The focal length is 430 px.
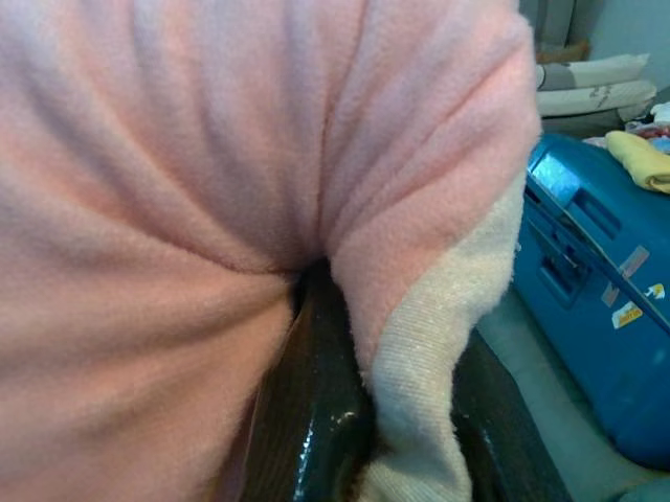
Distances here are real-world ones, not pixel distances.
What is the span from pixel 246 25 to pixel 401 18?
25 millimetres

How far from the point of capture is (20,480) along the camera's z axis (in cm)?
6.6

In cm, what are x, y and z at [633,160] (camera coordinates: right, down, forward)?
(48.2, -14.4, 69.5)

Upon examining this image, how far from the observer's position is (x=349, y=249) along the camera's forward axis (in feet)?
0.230

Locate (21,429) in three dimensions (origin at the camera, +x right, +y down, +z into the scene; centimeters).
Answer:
(-4.7, 2.7, 6.4)

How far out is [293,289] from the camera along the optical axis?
8.9 cm

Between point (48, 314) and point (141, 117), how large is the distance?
3.4 centimetres

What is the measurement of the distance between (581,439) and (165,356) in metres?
0.694

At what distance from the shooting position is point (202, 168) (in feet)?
0.241

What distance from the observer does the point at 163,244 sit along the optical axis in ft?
0.243

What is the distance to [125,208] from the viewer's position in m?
0.071

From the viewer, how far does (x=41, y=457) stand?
0.065 metres

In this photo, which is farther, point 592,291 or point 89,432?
point 592,291

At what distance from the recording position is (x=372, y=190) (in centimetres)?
7.0

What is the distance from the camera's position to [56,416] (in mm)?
65

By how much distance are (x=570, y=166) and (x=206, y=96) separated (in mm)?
841

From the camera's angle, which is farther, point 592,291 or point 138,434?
point 592,291

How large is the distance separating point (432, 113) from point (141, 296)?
56mm

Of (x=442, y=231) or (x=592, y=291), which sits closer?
(x=442, y=231)

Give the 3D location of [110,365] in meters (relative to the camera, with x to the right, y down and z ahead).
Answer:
(-0.036, 0.018, 0.068)
